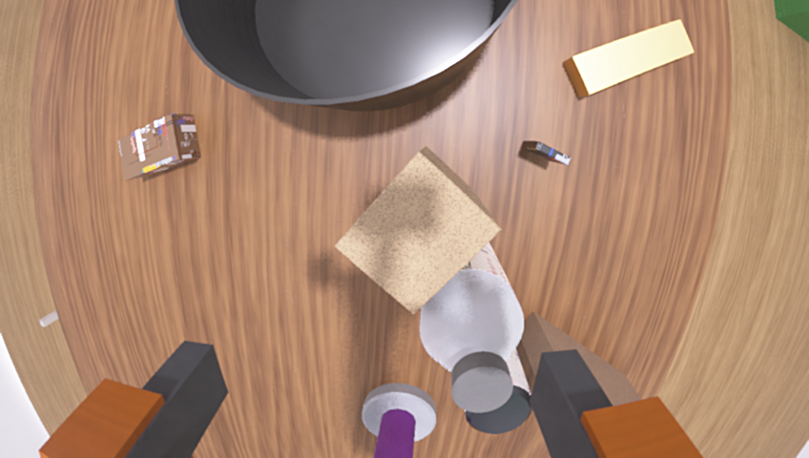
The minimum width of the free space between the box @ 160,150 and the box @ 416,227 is 20.5 cm.
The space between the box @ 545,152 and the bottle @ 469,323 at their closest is 9.0 cm.
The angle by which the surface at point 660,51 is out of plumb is 90 deg.
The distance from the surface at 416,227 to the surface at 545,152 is 14.6 cm.
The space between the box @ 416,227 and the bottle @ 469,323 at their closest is 0.5 cm.
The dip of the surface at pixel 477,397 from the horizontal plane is 0 deg.
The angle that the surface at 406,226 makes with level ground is 0 deg.
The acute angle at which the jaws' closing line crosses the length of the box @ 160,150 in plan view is 11 deg.
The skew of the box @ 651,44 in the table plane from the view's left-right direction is 26 deg.
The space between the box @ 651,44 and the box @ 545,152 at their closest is 6.4 cm.
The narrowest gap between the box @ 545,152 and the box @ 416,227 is 6.1 cm.
